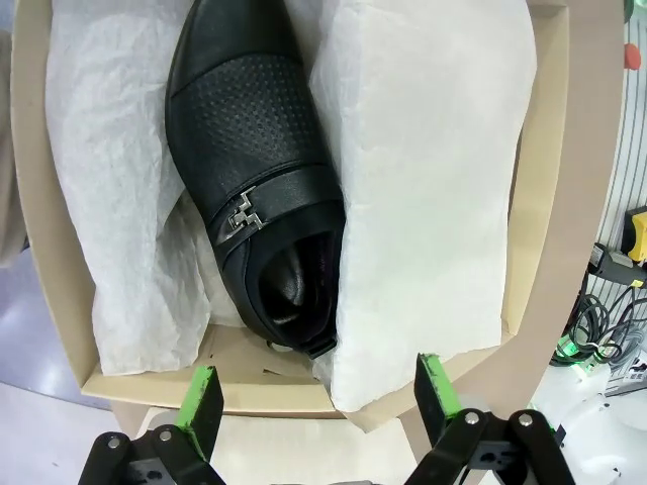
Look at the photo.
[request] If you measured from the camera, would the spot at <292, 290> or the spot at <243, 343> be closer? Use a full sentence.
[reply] In this photo, of the spot at <292, 290> and the spot at <243, 343>, the one closer to the camera is the spot at <292, 290>.
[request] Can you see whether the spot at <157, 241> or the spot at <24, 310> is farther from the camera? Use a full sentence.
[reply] Between the spot at <157, 241> and the spot at <24, 310>, the object deeper in the scene is the spot at <24, 310>.
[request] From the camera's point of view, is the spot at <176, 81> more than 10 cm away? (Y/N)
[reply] Y
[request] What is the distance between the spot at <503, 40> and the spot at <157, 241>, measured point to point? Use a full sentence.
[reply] The spot at <157, 241> lies at a distance from the spot at <503, 40> of about 29.3 cm.
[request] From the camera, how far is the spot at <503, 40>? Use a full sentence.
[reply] Measured from the camera, the spot at <503, 40> is 21.9 cm away.
